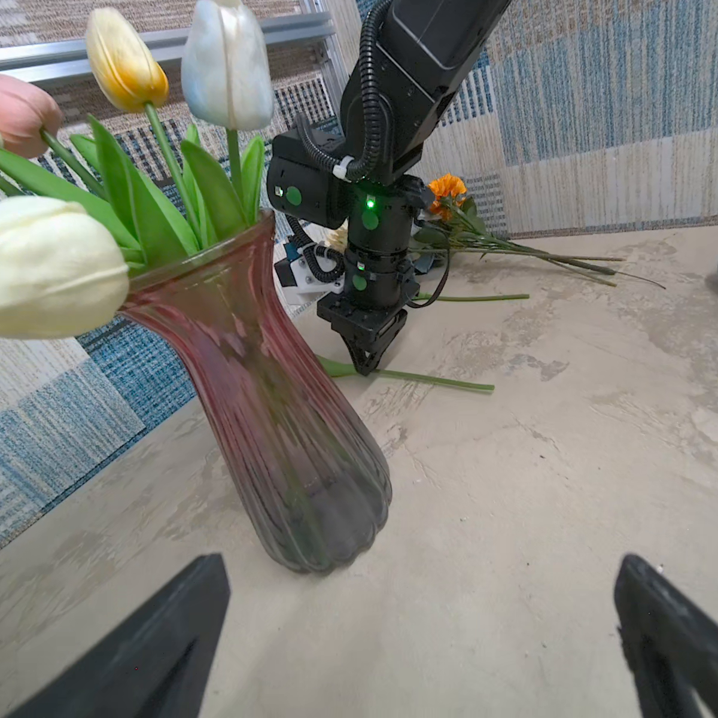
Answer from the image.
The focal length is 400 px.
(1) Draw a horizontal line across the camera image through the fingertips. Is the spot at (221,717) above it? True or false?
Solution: False.
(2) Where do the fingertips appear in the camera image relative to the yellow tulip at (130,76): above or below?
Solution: Below.
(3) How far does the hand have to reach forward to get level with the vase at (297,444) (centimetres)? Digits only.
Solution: 13
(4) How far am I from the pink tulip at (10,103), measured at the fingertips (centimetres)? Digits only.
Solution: 26
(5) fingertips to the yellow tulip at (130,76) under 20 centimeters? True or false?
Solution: False.
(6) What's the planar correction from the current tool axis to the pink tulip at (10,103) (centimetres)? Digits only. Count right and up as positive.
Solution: [-19, 10]
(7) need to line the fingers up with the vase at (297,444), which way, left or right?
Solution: left
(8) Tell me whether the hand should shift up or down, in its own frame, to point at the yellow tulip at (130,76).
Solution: up
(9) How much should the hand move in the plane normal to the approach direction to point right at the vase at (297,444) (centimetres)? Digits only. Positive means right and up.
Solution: [-7, -7]
